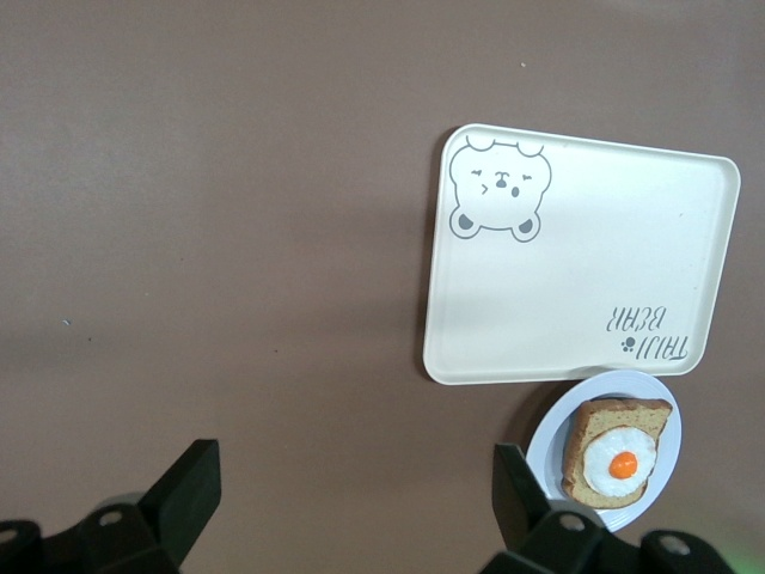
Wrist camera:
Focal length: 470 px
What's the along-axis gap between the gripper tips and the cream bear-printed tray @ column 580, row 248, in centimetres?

35.8 cm from the fingertips.

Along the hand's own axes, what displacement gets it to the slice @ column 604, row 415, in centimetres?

Shift 25.4 cm to the right, 10.6 cm down and 34.4 cm forward.

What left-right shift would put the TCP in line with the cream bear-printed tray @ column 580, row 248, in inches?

It comes to 8.9 in to the right.

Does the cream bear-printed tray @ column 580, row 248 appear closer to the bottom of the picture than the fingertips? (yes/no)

No.

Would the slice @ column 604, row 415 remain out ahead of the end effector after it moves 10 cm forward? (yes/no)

Yes

